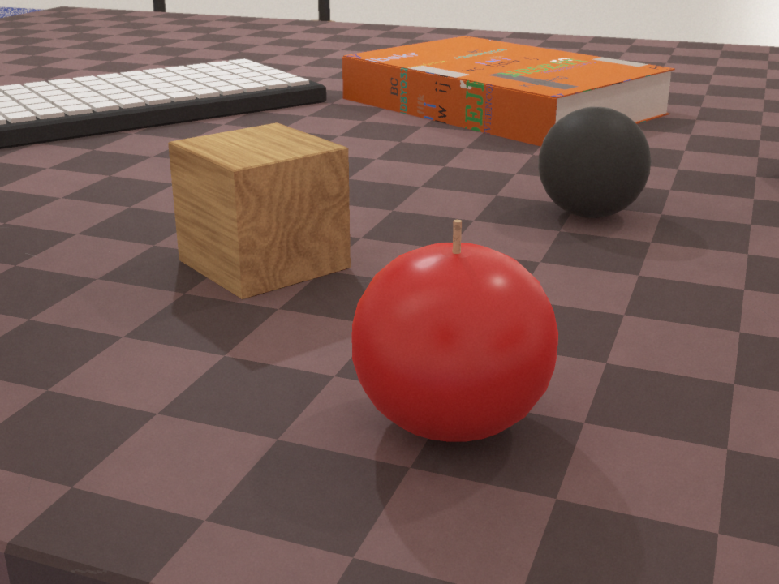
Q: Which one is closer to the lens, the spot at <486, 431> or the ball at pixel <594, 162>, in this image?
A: It's the spot at <486, 431>.
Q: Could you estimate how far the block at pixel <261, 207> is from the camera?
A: Somewhere near 0.399m.
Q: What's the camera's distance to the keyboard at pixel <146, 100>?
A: Around 0.686m.
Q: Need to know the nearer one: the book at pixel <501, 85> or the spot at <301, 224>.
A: It looks like the spot at <301, 224> is nearer.
